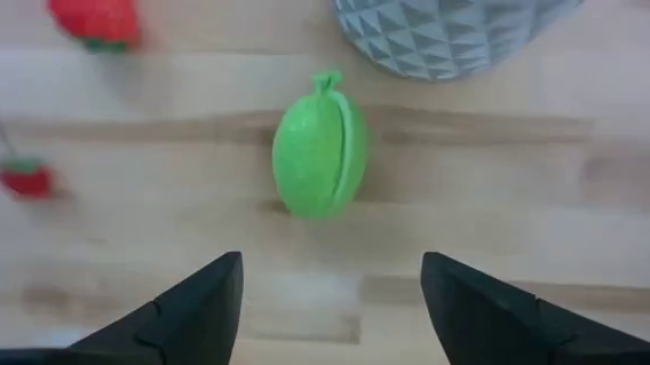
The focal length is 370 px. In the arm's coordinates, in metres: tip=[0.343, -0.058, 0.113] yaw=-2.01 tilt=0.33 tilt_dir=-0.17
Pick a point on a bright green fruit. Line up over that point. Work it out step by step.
Bright green fruit: pixel (320, 159)
Spot straight below the gripper: (342, 226)
Offset right in the picture ≈ -0.011 m
Offset up in the picture ≈ 0.038 m
Picture right, in the arm's axes = (cos(yaw), sin(yaw)) = (cos(-2.01), sin(-2.01)) = (-0.425, -0.905)
Picture up, in the arm's axes = (-sin(yaw), cos(yaw)) = (0.905, -0.425)
Move = offset right × picture right + offset up × picture up = -0.011 × (-0.425, -0.905) + 0.038 × (0.905, -0.425) = (0.039, -0.006) m
New position = tip + move = (0.343, -0.058) + (0.039, -0.006) = (0.382, -0.064) m
Length of the move = √(0.039² + (-0.006)²) = 0.039 m
Lined up before moving (within 0.02 m)? 0.039 ≥ 0.02, so no
